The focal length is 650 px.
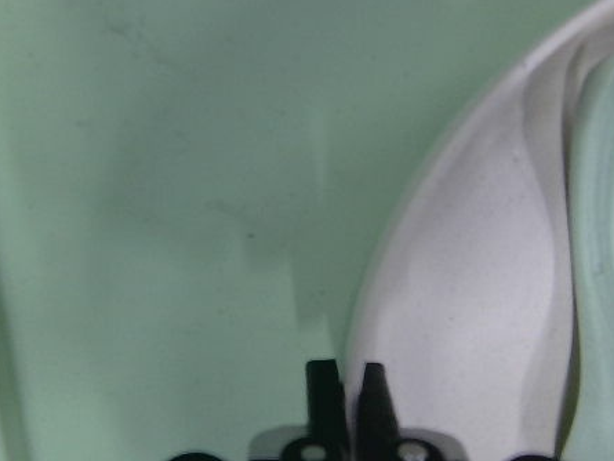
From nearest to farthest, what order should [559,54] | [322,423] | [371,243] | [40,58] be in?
[322,423]
[40,58]
[559,54]
[371,243]

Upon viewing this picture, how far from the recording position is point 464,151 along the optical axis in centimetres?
16.8

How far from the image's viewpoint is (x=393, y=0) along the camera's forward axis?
0.177 m

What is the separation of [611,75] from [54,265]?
15.3 cm

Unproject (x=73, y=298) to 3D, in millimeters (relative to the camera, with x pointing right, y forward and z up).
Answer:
(-61, 167, -18)

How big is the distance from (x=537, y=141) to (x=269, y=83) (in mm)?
74

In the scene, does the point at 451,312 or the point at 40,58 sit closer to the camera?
the point at 40,58

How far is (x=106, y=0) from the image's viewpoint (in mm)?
148

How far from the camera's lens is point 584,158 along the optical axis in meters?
0.177

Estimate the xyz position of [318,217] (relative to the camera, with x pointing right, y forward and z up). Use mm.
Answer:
(3, 187, 4)

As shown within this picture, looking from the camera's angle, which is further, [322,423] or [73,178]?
[73,178]

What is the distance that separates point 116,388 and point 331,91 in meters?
0.101

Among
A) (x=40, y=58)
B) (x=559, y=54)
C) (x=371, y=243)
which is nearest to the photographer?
(x=40, y=58)

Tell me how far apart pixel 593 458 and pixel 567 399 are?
0.021 metres

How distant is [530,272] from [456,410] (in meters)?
0.045

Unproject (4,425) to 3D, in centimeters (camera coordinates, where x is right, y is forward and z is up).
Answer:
(-8.0, 17.1, -5.2)

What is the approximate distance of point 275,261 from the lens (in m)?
0.187

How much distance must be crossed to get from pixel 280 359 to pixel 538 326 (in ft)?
0.253

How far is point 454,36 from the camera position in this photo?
187 mm

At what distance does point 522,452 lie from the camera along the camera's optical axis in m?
0.207

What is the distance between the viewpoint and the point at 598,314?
195 mm

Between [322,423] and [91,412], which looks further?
[91,412]

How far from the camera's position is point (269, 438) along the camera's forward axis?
0.118 metres
